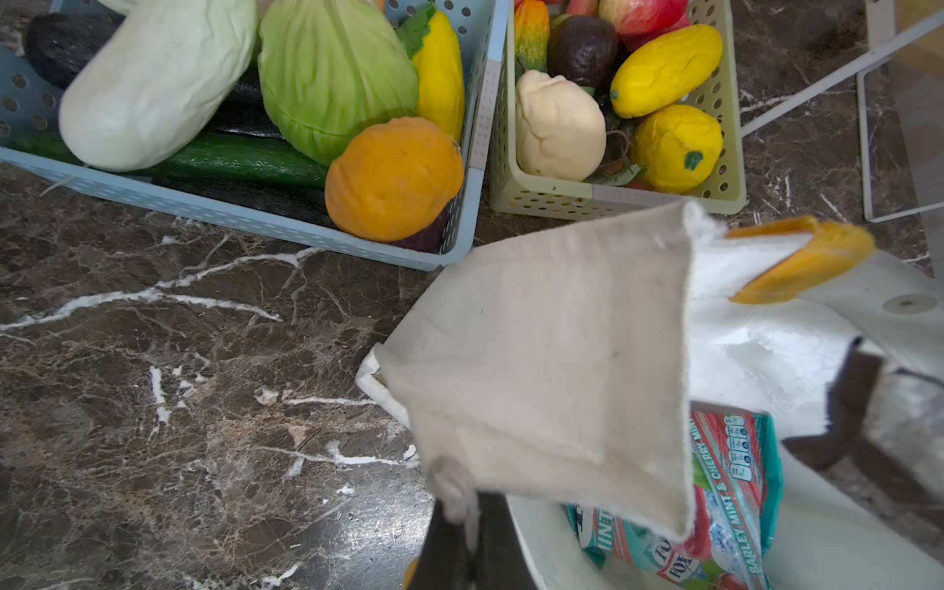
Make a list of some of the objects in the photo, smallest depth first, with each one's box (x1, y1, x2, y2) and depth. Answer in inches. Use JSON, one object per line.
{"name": "white gourd", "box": [59, 0, 258, 172], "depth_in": 6.8}
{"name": "orange round fruit", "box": [325, 118, 464, 242], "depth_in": 7.1}
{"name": "green cabbage", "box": [259, 0, 418, 165], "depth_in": 7.2}
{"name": "candy packet", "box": [566, 411, 783, 590], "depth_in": 8.6}
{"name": "green cucumber", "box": [11, 132, 328, 189], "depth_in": 8.7}
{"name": "dark purple eggplant", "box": [204, 103, 284, 140], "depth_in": 9.3}
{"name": "beige round vegetable", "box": [516, 70, 606, 181], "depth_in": 9.4}
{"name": "dark purple eggplant", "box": [152, 177, 338, 229], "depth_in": 10.0}
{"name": "green plastic basket", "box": [490, 0, 746, 219], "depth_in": 10.2}
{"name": "yellow lemon", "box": [631, 105, 723, 193], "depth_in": 10.8}
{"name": "dark purple eggplant", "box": [547, 15, 620, 88], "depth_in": 11.0}

